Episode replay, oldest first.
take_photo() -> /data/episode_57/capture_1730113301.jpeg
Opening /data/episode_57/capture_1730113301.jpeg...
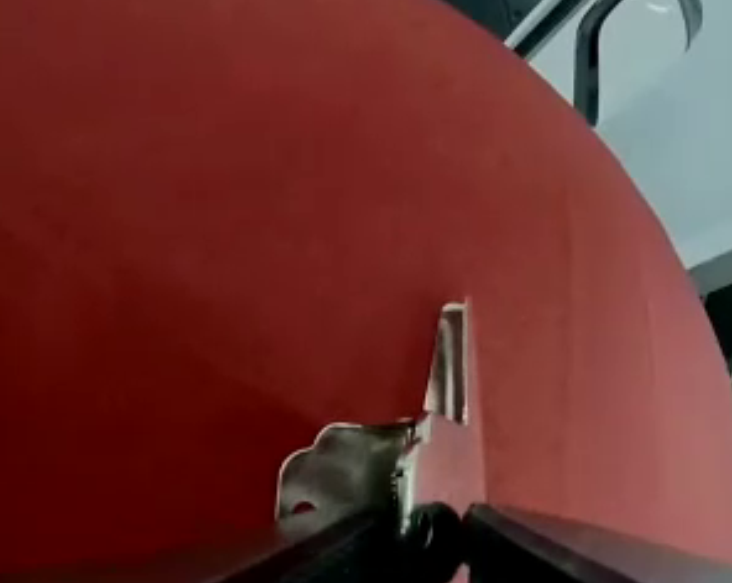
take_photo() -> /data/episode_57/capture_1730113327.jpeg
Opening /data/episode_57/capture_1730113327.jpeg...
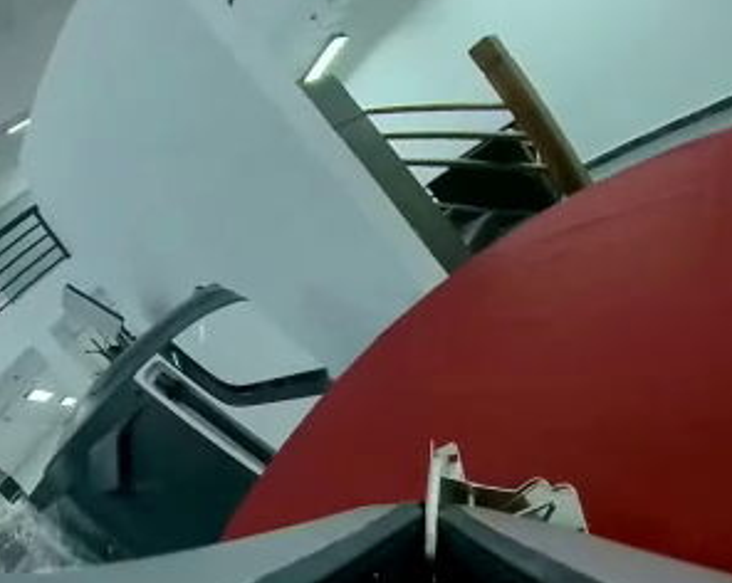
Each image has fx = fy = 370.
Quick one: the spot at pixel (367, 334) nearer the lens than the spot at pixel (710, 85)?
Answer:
yes
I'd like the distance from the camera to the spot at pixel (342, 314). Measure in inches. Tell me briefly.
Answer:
Depth: 45.1in.
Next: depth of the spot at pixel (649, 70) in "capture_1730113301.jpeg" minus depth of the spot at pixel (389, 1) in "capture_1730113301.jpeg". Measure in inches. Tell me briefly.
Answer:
12.9in more distance.
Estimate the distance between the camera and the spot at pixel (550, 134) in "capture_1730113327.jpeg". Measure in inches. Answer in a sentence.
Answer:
It's roughly 68.6in from the lens.
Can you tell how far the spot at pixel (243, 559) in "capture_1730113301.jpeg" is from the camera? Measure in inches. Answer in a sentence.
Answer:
Its depth is about 2.6in.
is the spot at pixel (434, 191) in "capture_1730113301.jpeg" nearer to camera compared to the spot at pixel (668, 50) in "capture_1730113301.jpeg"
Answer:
yes
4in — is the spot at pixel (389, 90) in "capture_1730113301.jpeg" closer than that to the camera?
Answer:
no
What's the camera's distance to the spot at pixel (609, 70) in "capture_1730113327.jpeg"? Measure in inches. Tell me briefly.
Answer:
Close to 85.7in.
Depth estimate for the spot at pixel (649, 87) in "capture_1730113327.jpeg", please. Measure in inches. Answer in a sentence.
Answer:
The spot at pixel (649, 87) in "capture_1730113327.jpeg" sits about 81.1in away.
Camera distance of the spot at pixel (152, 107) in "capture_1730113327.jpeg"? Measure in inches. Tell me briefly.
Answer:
43.1in or so.
